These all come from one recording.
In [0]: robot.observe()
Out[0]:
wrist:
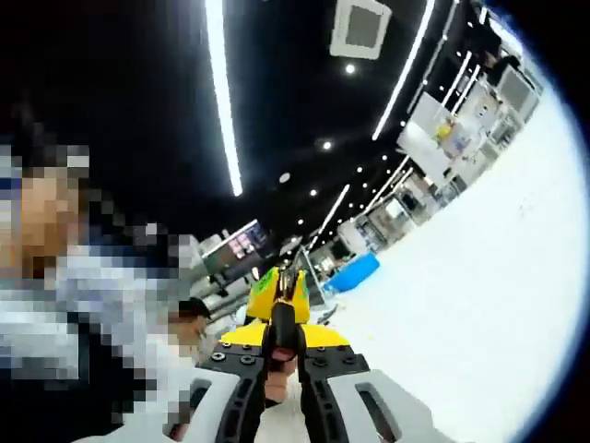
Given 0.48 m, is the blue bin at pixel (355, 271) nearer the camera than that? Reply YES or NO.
NO
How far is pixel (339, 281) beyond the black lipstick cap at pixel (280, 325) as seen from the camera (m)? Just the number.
0.79
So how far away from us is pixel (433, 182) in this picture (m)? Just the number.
3.94
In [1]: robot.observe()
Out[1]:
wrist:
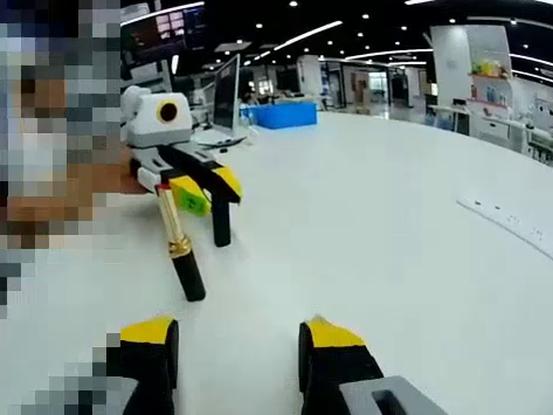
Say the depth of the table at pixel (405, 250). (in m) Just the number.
0.20
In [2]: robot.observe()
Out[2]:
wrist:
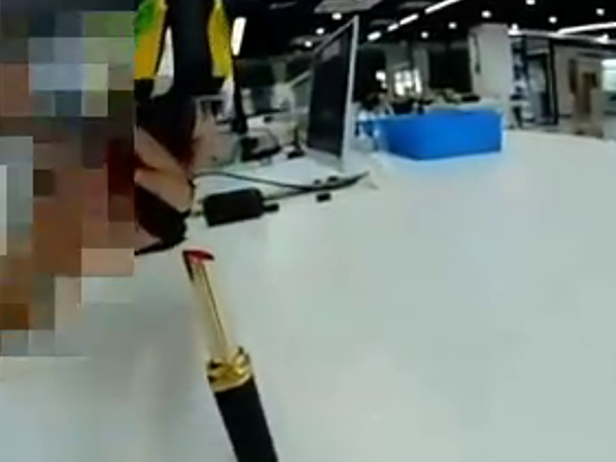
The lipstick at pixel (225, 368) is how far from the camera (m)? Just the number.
0.15
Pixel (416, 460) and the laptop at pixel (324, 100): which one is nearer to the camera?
pixel (416, 460)
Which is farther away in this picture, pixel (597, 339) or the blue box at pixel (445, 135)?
blue box at pixel (445, 135)
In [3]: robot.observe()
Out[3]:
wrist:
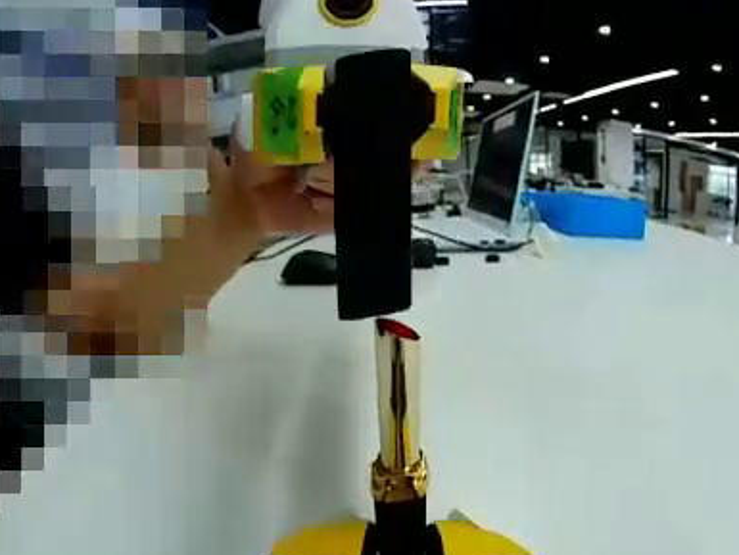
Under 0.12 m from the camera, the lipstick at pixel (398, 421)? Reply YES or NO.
YES
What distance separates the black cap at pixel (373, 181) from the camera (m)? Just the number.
0.08
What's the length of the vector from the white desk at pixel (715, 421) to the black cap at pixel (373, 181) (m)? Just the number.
0.23
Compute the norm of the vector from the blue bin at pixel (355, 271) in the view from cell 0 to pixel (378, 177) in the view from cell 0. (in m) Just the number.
5.30
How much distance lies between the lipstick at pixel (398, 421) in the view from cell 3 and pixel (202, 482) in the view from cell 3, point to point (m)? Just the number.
0.12
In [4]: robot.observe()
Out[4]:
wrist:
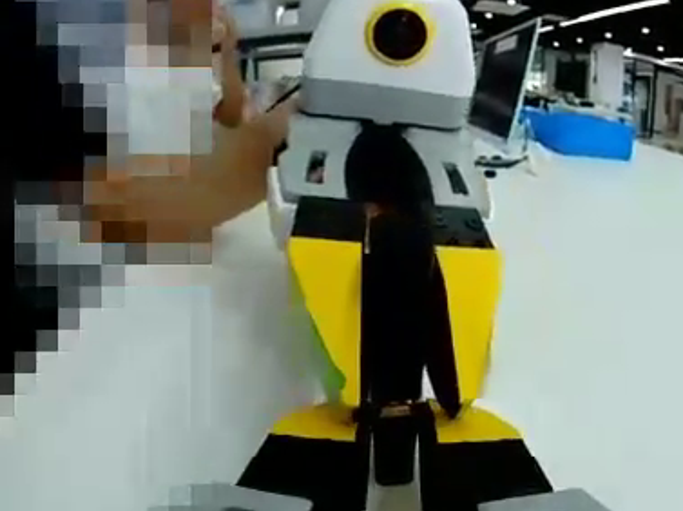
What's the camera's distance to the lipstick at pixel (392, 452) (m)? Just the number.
0.11
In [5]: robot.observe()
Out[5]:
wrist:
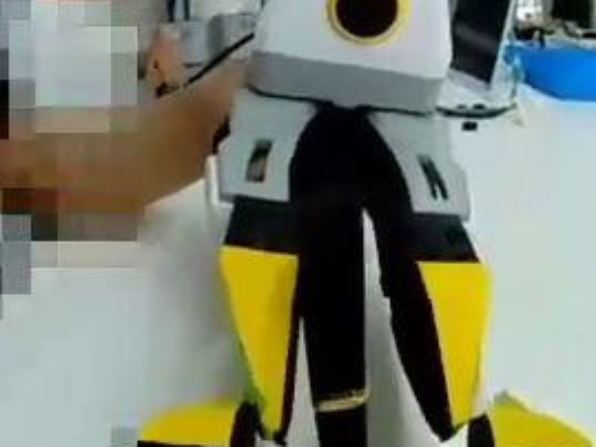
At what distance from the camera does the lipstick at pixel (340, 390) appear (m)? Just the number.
0.11
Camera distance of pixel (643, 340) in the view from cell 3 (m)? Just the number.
0.27
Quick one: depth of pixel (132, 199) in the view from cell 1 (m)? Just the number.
0.37
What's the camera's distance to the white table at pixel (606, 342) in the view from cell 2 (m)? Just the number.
0.20
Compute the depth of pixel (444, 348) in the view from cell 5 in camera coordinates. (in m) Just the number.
0.11
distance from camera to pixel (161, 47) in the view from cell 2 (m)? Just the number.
0.19
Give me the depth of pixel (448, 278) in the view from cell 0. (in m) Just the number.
0.23
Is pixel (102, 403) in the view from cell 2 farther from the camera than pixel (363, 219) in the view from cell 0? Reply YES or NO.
NO
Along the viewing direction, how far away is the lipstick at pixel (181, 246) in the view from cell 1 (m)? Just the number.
0.15
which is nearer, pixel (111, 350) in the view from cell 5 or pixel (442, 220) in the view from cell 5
pixel (442, 220) in the view from cell 5
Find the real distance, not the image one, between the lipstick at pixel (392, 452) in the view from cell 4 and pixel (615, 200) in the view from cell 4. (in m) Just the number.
0.49
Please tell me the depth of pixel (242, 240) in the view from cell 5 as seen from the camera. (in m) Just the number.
0.13
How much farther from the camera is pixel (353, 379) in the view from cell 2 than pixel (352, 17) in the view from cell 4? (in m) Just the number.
0.08
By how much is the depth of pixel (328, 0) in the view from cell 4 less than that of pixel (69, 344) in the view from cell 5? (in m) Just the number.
0.07
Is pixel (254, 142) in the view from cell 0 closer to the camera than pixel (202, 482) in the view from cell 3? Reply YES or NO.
NO
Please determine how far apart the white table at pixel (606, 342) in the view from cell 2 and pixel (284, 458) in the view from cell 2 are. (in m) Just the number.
0.18
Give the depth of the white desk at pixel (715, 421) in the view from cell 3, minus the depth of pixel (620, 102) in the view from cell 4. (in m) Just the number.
-3.78
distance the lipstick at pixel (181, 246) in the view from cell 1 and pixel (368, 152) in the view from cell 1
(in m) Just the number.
0.47
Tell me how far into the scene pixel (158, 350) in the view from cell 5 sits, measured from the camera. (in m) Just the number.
0.21
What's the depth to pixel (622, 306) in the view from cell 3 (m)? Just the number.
0.35
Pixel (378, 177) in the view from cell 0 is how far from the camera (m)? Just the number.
5.19
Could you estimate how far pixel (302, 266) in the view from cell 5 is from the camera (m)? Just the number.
0.13
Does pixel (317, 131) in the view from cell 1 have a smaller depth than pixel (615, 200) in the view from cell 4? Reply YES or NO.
NO
